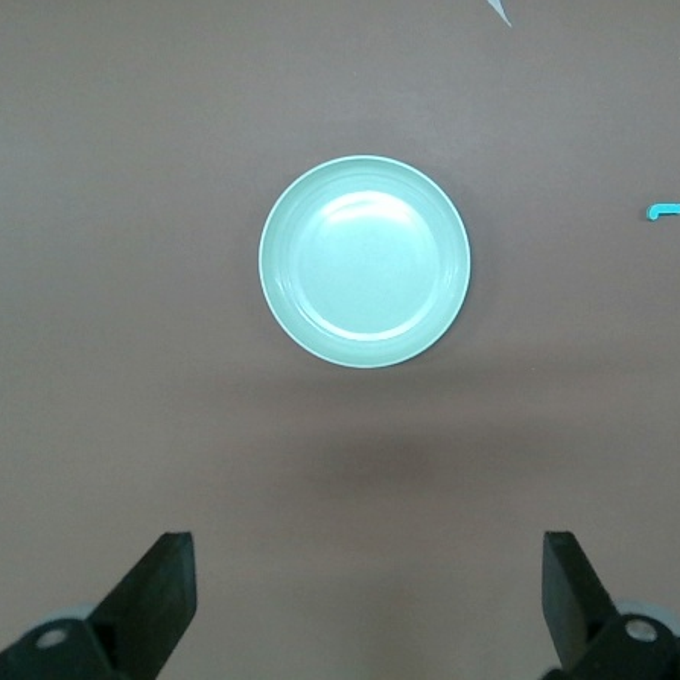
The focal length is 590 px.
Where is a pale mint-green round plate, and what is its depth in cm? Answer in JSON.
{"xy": [364, 260], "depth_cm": 57.1}
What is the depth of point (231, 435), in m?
0.60
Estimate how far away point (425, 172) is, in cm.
56.3
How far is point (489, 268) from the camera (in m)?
0.57
